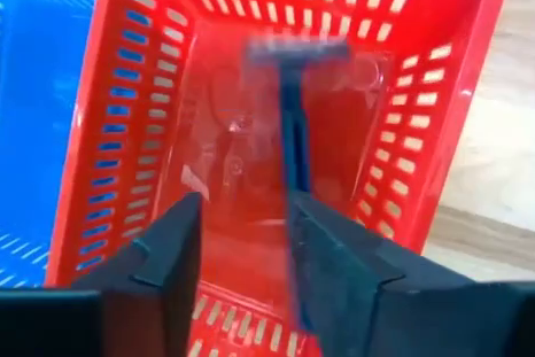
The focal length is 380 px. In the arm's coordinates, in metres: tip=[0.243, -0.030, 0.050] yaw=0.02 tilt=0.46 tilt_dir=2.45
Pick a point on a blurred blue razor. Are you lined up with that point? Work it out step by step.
Blurred blue razor: at (293, 116)
Going straight down, the gripper lands at: (287, 185)
Gap right in the image ≈ 0.003 m
Gap up in the image ≈ 0.029 m
Image right, in the arm's axes = (cos(yaw), sin(yaw)) = (cos(0.02), sin(0.02)) = (1.000, 0.020)
Image up, in the arm's axes = (-sin(yaw), cos(yaw)) = (-0.020, 1.000)
Move = gap right · image right + gap up · image up = 0.003 · (1.000, 0.020) + 0.029 · (-0.020, 1.000) = (0.002, 0.029) m
New position = tip + move = (0.243, -0.030) + (0.002, 0.029) = (0.245, -0.001) m
Distance to move = √(0.002² + 0.029²) = 0.029 m
Lined up (within 0.02 m)? 0.029 ≥ 0.02, so no
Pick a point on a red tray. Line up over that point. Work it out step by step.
Red tray: at (196, 82)
Going straight down, the gripper lands at: (287, 185)
Gap right in the image ≈ -0.042 m
Gap up in the image ≈ 0.046 m
Image right, in the arm's axes = (cos(yaw), sin(yaw)) = (cos(0.02), sin(0.02)) = (1.000, 0.020)
Image up, in the arm's axes = (-sin(yaw), cos(yaw)) = (-0.020, 1.000)
Move = gap right · image right + gap up · image up = -0.042 · (1.000, 0.020) + 0.046 · (-0.020, 1.000) = (-0.043, 0.045) m
New position = tip + move = (0.243, -0.030) + (-0.043, 0.045) = (0.200, 0.015) m
Distance to move = √((-0.043)² + 0.045²) = 0.062 m
Already lined up (within 0.02 m)? 0.062 ≥ 0.02, so no
